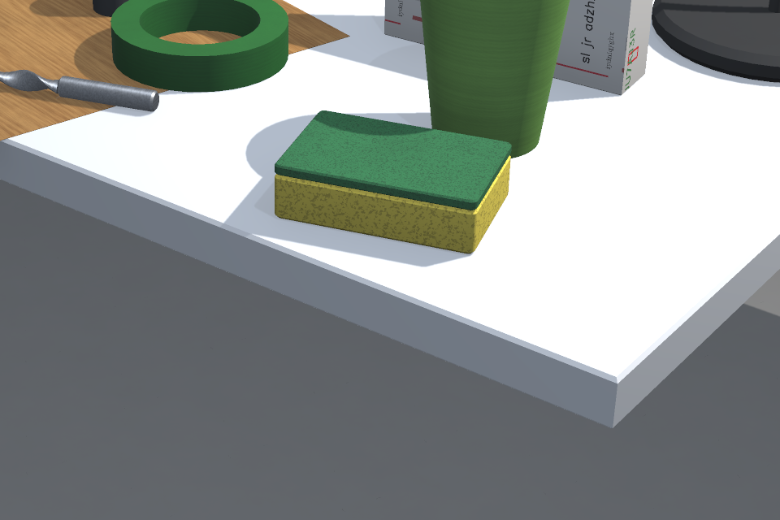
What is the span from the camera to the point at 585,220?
3.301 ft

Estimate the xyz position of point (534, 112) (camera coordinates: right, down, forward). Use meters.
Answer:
(0.082, -0.084, 1.056)

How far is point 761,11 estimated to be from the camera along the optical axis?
1219 mm

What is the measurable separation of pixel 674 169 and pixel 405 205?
0.599 feet

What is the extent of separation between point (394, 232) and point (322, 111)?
0.100m

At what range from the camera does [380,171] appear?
0.978m

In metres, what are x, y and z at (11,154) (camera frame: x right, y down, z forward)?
(-0.219, -0.061, 1.071)

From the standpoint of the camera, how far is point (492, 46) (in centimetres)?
101.8

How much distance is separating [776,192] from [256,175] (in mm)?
292

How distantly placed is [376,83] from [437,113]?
95 mm

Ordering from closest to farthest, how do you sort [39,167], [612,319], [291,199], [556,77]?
[612,319]
[291,199]
[39,167]
[556,77]

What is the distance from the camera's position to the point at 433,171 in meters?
0.980

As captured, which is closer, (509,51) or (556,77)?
(509,51)

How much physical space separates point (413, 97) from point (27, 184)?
239 mm

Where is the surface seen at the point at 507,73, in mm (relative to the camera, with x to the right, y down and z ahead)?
(65, -104, 1029)

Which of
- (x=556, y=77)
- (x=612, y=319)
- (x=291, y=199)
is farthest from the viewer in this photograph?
(x=556, y=77)

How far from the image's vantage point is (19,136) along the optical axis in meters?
1.072

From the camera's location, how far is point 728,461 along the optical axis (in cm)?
209.7

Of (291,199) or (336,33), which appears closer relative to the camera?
(291,199)

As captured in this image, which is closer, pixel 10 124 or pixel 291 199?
pixel 291 199

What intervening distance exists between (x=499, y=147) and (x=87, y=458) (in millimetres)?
1166

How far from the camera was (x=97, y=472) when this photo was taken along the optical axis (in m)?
2.045

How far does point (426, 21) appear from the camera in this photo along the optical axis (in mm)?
1039
